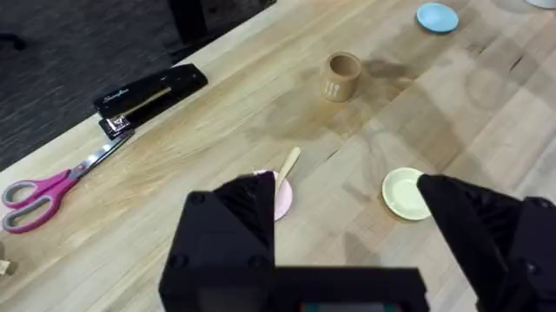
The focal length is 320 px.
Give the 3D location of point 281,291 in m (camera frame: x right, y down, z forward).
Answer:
(0.002, 0.047, 0.113)

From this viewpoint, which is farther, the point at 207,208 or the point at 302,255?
the point at 302,255

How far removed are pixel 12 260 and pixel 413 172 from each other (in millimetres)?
562

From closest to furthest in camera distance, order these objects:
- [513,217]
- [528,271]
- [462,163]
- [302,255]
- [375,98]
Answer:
[528,271], [513,217], [302,255], [462,163], [375,98]

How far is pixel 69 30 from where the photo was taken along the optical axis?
1.81 meters

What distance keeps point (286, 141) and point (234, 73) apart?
0.545ft

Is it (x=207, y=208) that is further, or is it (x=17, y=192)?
(x=17, y=192)

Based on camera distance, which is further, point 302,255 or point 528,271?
point 302,255

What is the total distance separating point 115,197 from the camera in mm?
455

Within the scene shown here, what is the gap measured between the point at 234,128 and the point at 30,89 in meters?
1.65

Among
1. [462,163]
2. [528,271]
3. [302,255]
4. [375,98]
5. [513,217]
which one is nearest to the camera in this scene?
[528,271]

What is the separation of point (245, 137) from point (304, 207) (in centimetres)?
14.6

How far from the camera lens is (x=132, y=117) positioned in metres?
0.50

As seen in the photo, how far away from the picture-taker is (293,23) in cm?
62.2

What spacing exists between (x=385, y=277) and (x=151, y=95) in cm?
46.8

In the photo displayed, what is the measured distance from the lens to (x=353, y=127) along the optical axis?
1.689 feet

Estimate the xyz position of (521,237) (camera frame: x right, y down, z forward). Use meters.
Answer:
(0.092, 0.029, 0.118)

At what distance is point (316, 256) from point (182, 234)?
31.1cm

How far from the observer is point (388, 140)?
1.656ft

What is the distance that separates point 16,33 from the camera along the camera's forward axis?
1796mm

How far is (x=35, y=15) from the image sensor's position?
186.9 cm

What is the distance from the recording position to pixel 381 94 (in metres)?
0.55

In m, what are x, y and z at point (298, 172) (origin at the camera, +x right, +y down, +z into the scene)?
(0.035, 0.021, 0.478)
